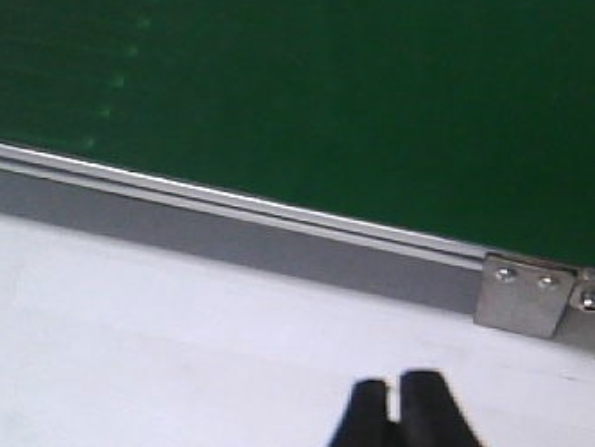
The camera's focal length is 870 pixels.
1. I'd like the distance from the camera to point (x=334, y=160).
Somewhere near 33.3 centimetres.
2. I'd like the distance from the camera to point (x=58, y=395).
Somewhere near 38.3 centimetres.
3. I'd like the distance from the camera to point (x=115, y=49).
Somewhere near 36.7 centimetres.
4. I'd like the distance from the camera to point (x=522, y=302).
Somewhere near 33.3 centimetres.
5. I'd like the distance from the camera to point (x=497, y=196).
Somewhere near 31.8 centimetres.
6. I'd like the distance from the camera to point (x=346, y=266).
Somewhere near 39.1 centimetres.
